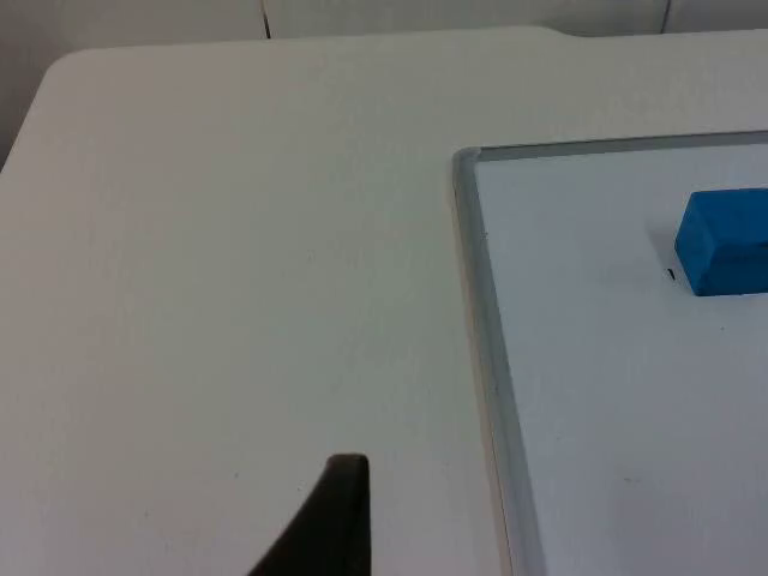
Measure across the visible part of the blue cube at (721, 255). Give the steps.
Physical size ~ 6.7 cm
Edges: (721, 191), (721, 294)
Size in pixels = 294 - 191 = 103 px
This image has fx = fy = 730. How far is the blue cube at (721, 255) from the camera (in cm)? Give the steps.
Depth = focal length * physical size / size in pixels = 730 * 6.7 / 103 = 47.5 cm
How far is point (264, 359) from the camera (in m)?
0.474
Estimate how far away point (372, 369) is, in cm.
46.7
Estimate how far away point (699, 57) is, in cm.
70.0
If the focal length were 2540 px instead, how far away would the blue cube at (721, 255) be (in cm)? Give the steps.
Depth = focal length * physical size / size in pixels = 2540 * 6.7 / 103 = 165.2 cm
